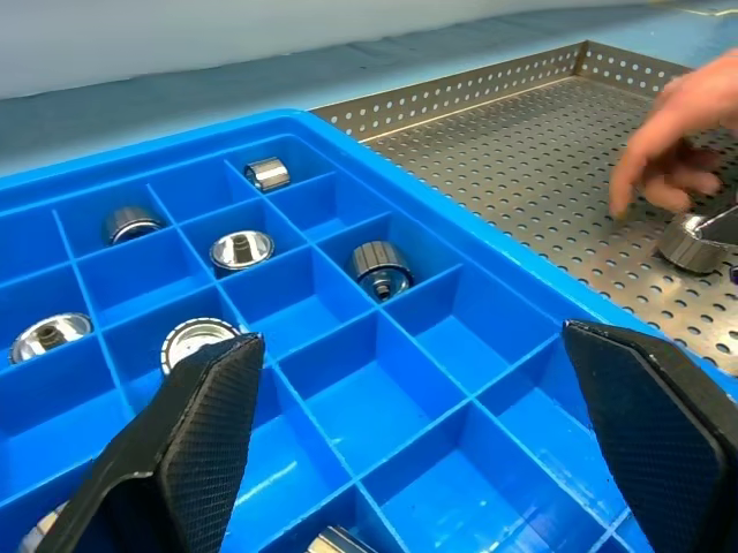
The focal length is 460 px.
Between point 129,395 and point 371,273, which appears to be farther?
point 371,273

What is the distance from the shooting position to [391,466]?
153 millimetres

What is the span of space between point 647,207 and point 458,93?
0.212 m

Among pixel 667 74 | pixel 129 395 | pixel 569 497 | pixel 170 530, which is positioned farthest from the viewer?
pixel 667 74

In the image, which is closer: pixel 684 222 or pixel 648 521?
pixel 648 521

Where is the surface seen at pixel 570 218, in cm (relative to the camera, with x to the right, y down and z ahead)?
(14.0, -4.2, 31.7)

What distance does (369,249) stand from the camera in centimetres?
22.9

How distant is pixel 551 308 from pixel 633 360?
11.0 cm

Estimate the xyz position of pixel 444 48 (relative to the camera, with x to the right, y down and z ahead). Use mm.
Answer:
(99, -303, 595)

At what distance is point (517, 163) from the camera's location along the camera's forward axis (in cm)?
37.5

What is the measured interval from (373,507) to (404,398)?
0.227ft

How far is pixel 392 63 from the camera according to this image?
21.60 inches

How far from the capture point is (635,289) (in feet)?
0.870

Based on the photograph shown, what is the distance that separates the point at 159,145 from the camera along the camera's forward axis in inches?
10.40

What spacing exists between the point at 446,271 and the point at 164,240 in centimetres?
14.4

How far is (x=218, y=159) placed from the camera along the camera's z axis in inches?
11.11

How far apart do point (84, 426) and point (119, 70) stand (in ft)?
1.420

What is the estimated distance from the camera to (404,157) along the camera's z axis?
37.9 centimetres

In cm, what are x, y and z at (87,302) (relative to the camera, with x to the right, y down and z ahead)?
(-12.3, 1.0, 19.7)

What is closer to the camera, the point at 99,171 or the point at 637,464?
the point at 637,464

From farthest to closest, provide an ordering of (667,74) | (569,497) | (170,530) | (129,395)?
1. (667,74)
2. (129,395)
3. (569,497)
4. (170,530)

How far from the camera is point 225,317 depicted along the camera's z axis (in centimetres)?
21.0

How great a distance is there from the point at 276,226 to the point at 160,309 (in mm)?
80
